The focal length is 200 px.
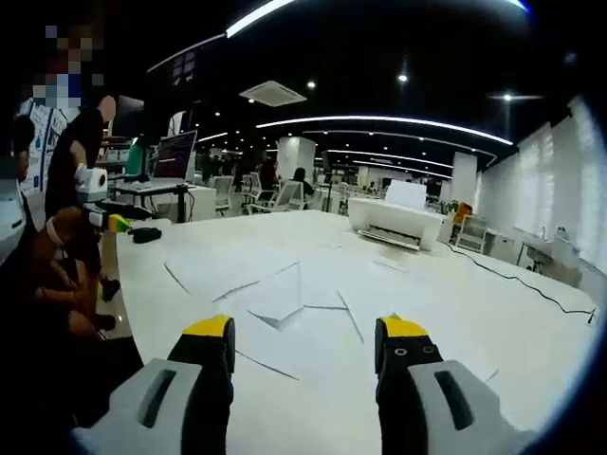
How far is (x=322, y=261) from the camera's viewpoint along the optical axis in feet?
1.674

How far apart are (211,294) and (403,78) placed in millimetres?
2951

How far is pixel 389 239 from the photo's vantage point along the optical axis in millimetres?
746

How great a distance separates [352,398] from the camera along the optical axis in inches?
5.85

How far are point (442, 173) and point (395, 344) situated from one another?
6145 millimetres

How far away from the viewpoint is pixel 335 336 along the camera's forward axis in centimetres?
24.7

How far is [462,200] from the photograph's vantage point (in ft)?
13.026

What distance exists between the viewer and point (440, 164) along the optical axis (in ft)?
14.595

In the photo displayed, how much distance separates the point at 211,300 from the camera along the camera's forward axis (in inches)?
11.35

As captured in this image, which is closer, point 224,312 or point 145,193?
point 224,312

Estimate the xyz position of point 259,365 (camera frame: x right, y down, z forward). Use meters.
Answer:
(-0.050, 0.153, 0.186)

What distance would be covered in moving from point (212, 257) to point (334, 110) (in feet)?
14.774

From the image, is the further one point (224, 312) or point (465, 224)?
point (465, 224)

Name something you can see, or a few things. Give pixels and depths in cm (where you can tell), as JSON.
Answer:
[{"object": "thin cable", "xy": [518, 279]}, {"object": "table", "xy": [389, 294], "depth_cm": 37.0}]

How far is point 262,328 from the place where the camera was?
0.249 meters

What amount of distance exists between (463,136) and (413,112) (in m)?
1.518

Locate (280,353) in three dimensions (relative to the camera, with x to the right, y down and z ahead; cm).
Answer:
(-2.8, 15.0, 21.0)

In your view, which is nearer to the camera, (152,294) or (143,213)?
(152,294)
